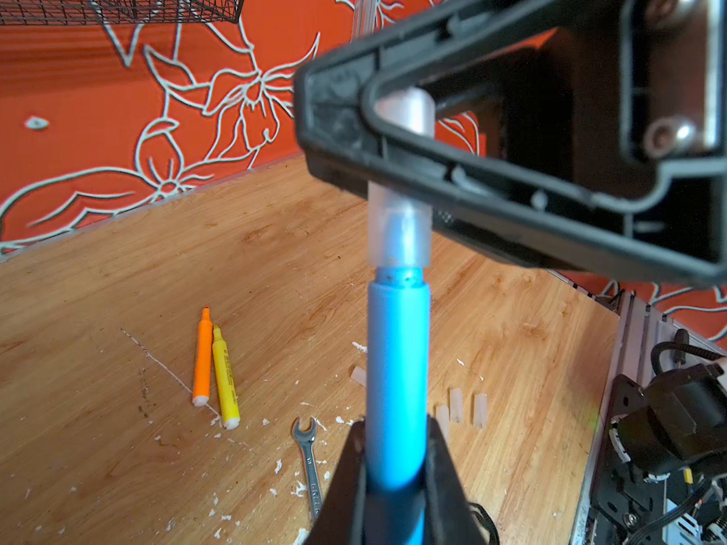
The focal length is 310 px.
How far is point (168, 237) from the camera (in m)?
0.47
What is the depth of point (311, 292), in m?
0.46
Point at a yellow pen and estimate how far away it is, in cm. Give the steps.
Location: (219, 347)
Opposite edges: (215, 326), (233, 428)
Span in pixels = √((233 − 215)² + (428 − 326)²) = 104 px
True span ≈ 12.0 cm
Depth = focal length × true span / span in pixels = 310 × 12.0 / 104 = 35.8 cm
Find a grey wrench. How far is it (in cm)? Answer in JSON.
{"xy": [304, 438], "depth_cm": 32.7}
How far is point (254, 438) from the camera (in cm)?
32.2
